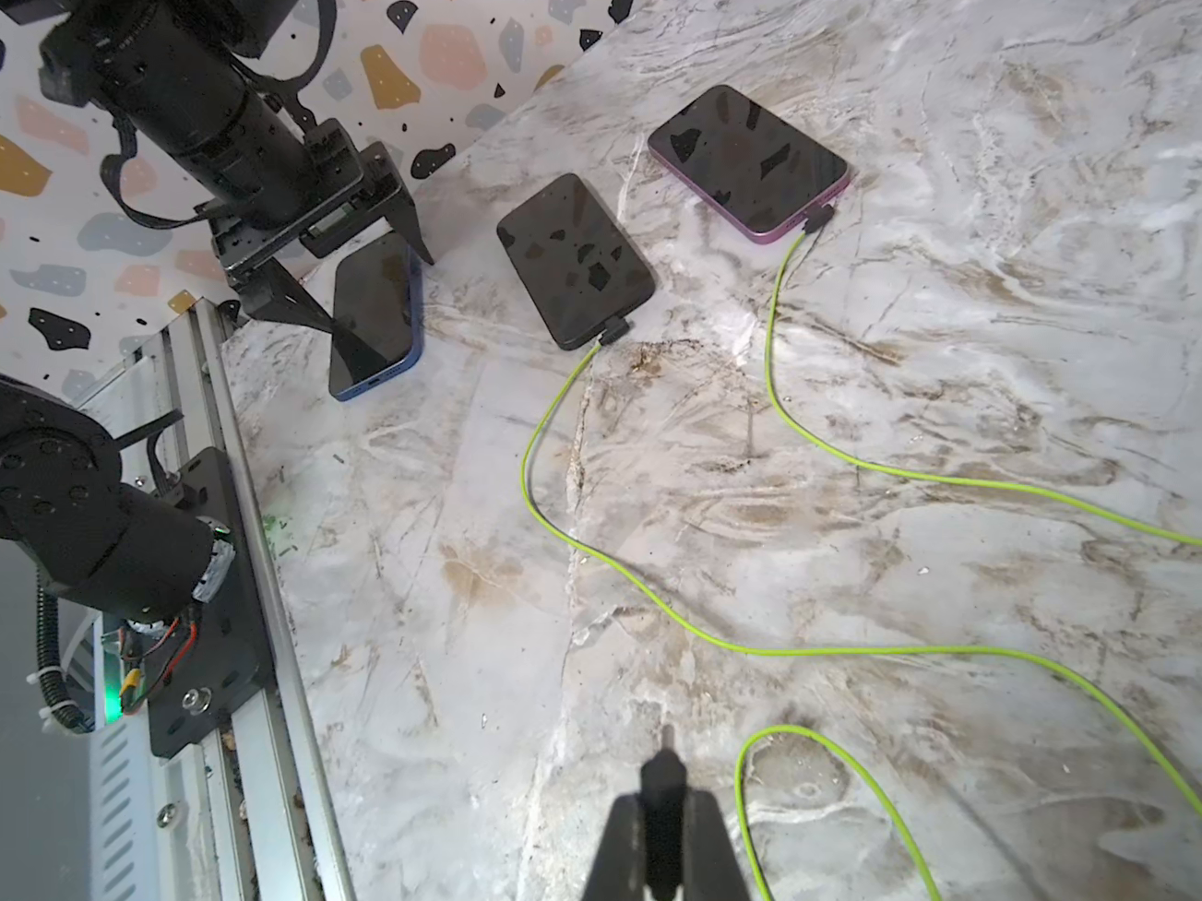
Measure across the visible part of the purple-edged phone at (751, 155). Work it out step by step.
Real span ~ 7.3 cm
Opposite edges: (711, 204), (782, 119)
Apparent span = sqrt((782 - 711)**2 + (204 - 119)**2) = 111 px
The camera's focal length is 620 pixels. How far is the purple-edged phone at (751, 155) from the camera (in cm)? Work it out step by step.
Depth = focal length * real span / apparent span = 620 * 7.3 / 111 = 40.8 cm
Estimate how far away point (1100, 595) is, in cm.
22.6
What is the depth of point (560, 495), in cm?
33.0
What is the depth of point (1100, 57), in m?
0.35
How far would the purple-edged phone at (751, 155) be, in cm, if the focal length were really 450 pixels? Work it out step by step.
Depth = focal length * real span / apparent span = 450 * 7.3 / 111 = 29.6 cm
